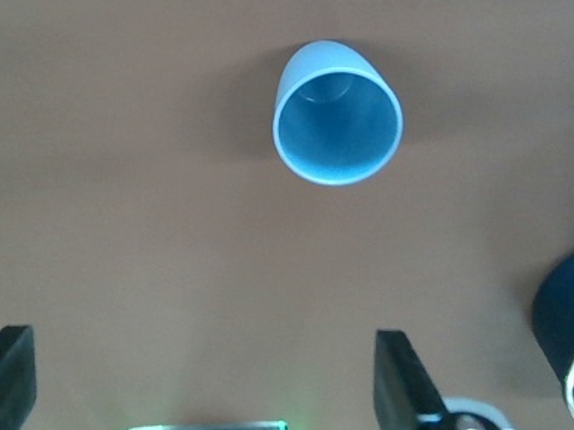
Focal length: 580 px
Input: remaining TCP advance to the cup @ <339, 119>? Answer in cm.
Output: 27.2
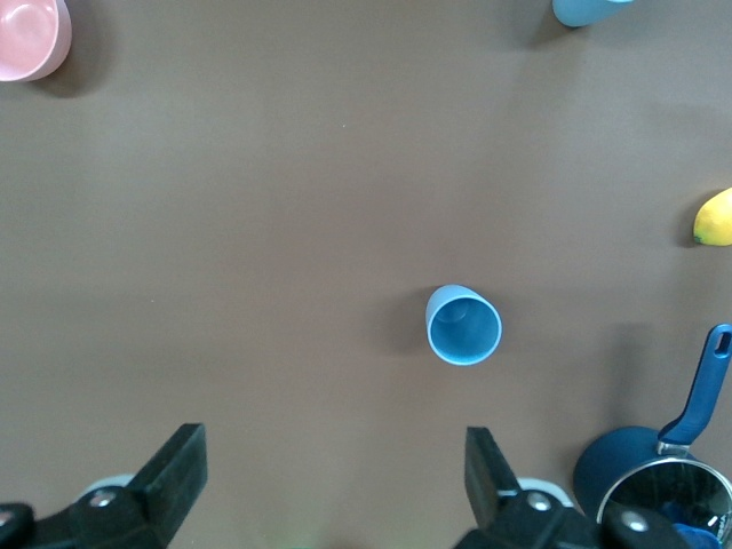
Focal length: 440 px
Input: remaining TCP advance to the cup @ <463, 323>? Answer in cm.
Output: 39.2
